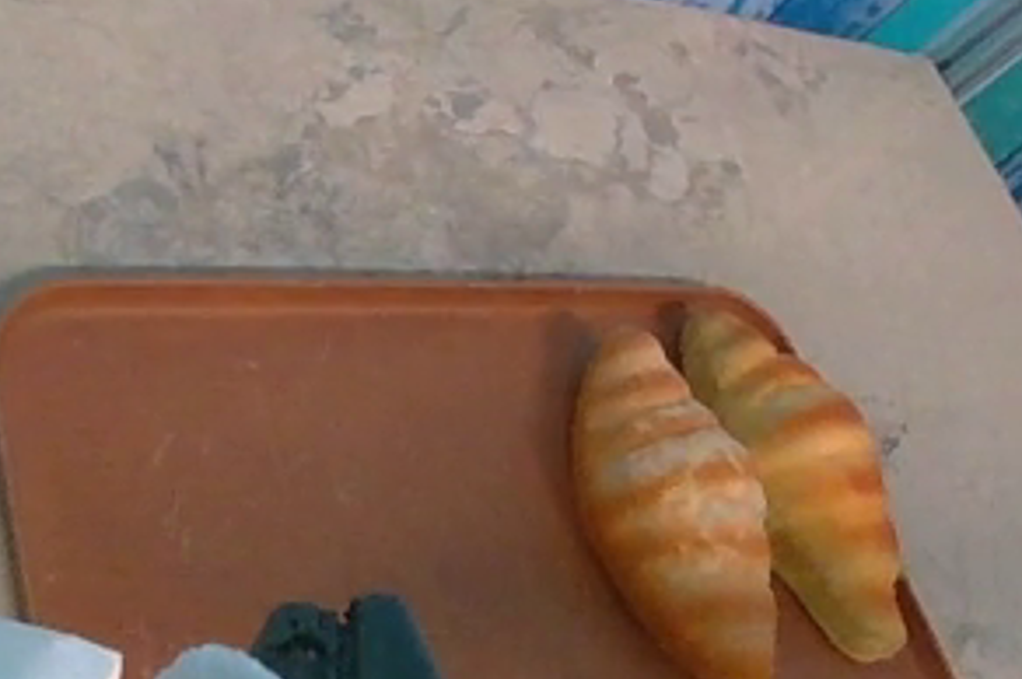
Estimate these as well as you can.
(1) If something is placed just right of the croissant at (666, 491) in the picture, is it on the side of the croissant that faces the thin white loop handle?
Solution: no
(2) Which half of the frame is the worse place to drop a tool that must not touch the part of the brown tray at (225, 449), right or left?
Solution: left
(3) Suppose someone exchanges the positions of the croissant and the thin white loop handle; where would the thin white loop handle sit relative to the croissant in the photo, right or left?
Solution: right
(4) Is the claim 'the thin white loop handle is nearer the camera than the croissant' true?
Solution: yes
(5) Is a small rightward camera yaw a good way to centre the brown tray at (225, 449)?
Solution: no
